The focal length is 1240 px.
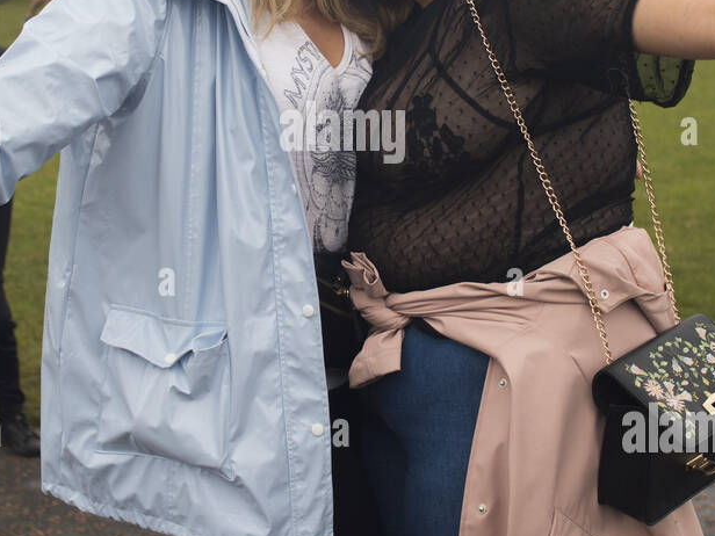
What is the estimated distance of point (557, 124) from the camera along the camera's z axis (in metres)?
2.24

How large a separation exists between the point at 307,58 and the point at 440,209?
0.40 meters

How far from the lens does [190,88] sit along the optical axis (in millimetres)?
2149

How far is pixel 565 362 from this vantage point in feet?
7.11

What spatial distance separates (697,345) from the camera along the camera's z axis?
2.29 metres

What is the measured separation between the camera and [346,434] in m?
2.45

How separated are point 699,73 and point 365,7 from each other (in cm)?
1477

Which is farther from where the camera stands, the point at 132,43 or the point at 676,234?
the point at 676,234

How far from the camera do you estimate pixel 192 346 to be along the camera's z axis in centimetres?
215

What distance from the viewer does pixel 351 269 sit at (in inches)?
93.9

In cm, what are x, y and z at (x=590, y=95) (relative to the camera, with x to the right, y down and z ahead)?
(42, -31, 225)

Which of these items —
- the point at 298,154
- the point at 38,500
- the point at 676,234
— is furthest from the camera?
the point at 676,234

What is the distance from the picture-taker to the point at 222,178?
214cm

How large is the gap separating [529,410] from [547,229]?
1.08 ft

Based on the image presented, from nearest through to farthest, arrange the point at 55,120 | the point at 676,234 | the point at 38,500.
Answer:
the point at 55,120 → the point at 38,500 → the point at 676,234

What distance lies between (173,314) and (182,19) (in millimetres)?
518

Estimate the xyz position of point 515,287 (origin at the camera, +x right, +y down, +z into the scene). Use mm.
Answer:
(280, 33, 2210)

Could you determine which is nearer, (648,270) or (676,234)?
(648,270)

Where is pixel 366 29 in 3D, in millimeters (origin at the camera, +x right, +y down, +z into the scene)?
(18, -488, 2519)

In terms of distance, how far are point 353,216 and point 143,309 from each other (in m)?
0.48

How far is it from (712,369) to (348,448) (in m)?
0.70

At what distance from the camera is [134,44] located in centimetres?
207
